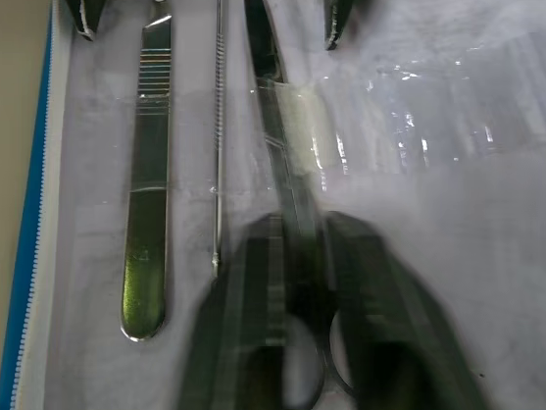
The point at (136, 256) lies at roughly 0.094 metres from the camera.
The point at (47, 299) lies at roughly 0.090 metres from the camera.
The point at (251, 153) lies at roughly 0.102 metres from the camera.
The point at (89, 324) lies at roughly 0.089 metres from the camera.
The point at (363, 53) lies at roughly 0.112 metres from the camera.
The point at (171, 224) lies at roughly 0.099 metres from the camera.
